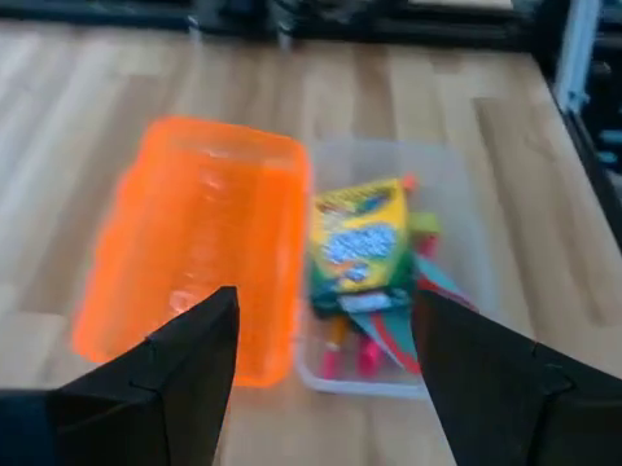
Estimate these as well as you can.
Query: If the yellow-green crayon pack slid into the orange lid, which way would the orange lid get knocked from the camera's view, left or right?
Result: Left
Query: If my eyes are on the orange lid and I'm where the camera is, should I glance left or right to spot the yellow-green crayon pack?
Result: Right
